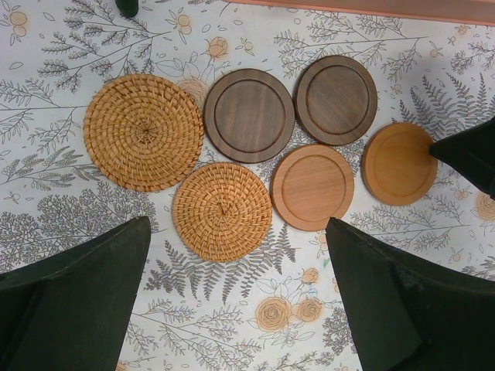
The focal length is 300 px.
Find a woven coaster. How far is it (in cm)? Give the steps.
Pixel: (143, 123)
Opposite edges: (91, 102), (195, 163)
Size in the image = sqrt((195 - 91)**2 + (163 - 102)**2) = 121 px
True size ~ 10.6 cm
Depth = focal length * true size / size in the image = 300 * 10.6 / 121 = 26.3 cm
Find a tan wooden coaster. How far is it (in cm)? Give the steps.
Pixel: (312, 189)
Opposite edges: (278, 210), (348, 163)
Size in the image = sqrt((348 - 278)**2 + (210 - 163)**2) = 84 px
True size ~ 8.8 cm
Depth = focal length * true size / size in the image = 300 * 8.8 / 84 = 31.4 cm
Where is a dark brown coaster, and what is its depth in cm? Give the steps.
Pixel: (250, 115)
Opposite edges: (249, 69), (249, 162)
Size in the image = 162 - 69 = 93 px
True size ~ 8.9 cm
Depth = focal length * true size / size in the image = 300 * 8.9 / 93 = 28.7 cm
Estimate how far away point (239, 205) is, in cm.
30.0
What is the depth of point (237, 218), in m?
0.301
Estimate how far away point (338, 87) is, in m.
0.304
